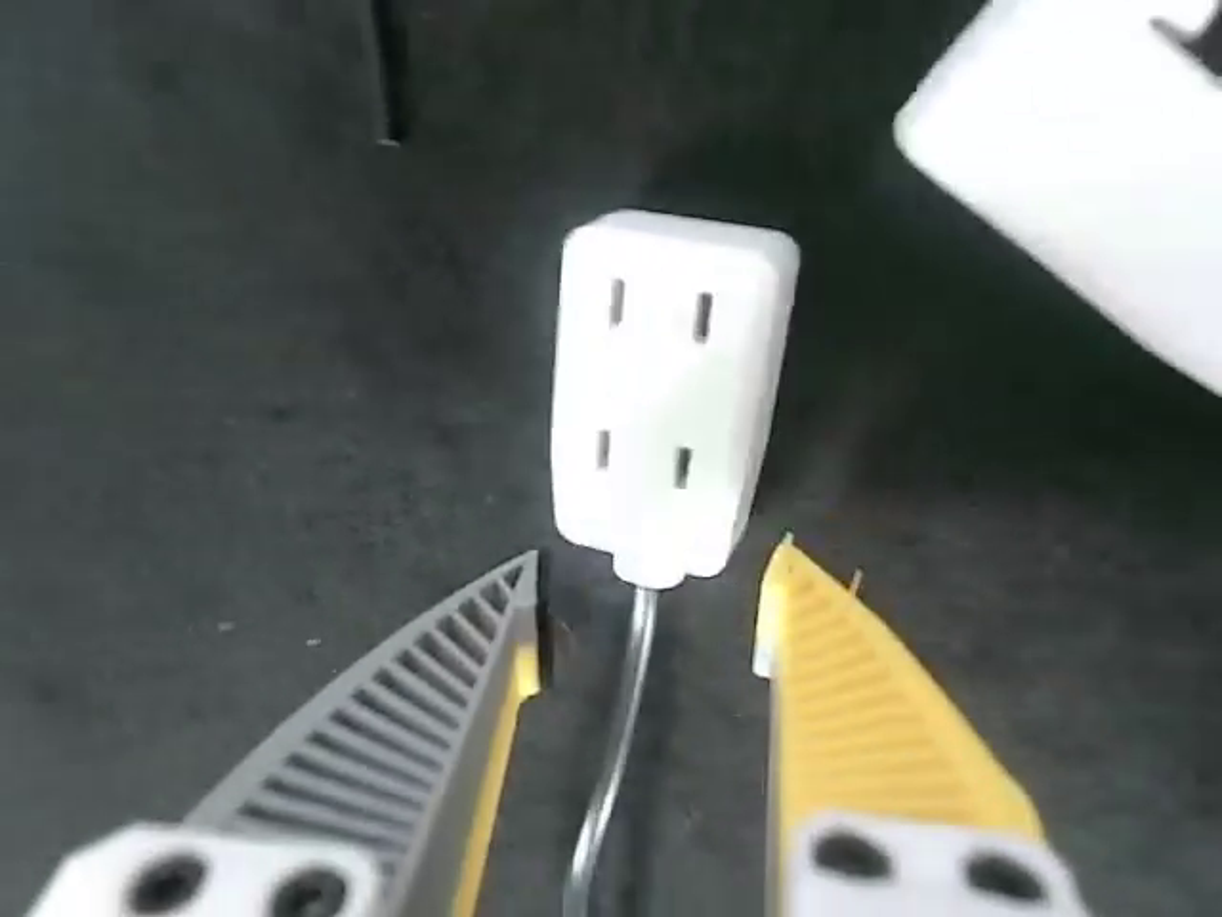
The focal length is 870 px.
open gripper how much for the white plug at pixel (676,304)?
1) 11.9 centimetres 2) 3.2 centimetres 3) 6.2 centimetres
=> 2
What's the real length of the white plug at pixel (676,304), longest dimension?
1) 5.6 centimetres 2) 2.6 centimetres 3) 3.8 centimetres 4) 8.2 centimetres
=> 1
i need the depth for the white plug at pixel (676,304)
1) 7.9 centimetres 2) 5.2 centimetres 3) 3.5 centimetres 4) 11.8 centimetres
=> 4
